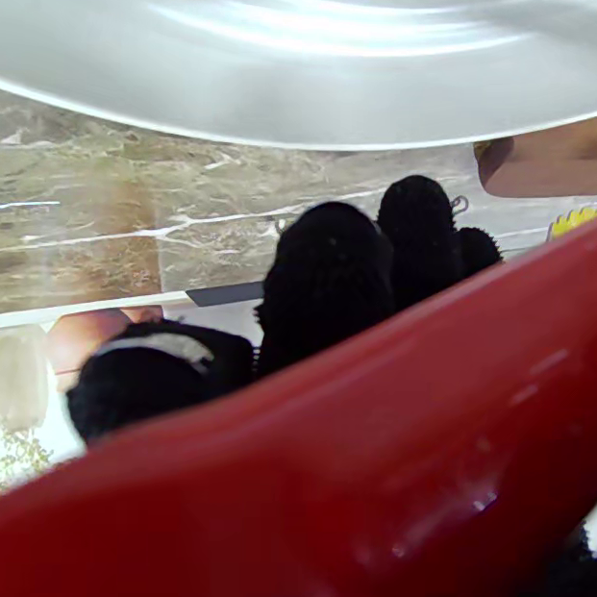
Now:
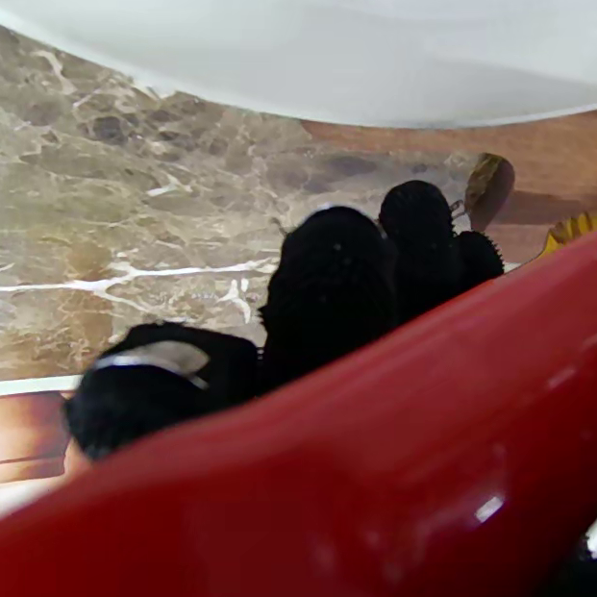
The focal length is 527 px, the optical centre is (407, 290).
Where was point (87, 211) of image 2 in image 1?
[155, 183]
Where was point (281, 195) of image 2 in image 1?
[314, 160]
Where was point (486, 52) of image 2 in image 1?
[482, 82]
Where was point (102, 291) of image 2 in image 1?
[163, 236]
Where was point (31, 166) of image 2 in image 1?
[114, 157]
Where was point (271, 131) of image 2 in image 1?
hidden
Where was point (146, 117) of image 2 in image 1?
hidden
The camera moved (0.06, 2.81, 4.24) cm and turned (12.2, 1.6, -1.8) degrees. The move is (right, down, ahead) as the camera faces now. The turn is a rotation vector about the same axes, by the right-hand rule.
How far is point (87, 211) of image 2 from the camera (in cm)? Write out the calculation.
Same point in image 1: (155, 183)
Lens distortion: small
Without the rotation = (155, 183) rotated by (-12.2, -1.6, 1.8) degrees = (144, 288)
Parallax in y = 288 - 211 = 77 px
Pixels from centre = 288 - 290 = -2 px
Depth = (focal length × move down - pixels from centre × move ahead) / parallax = (527 × 2.81 - (-2) × 4.24) / 77 = (1480.87 - (-8.48)) / 77 = 1489.35 / 77 = 19.3 cm
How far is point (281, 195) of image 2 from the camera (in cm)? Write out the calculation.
Same point in image 1: (314, 160)
Lens distortion: small
Without the rotation = (314, 160) rotated by (-12.2, -1.6, 1.8) degrees = (304, 271)
Parallax in y = 271 - 195 = 76 px
Pixels from centre = 271 - 290 = -19 px
Depth = (focal length × move down - pixels from centre × move ahead) / parallax = (527 × 2.81 - (-19) × 4.24) / 76 = (1480.87 - (-80.56)) / 76 = 1561.43 / 76 = 20.5 cm
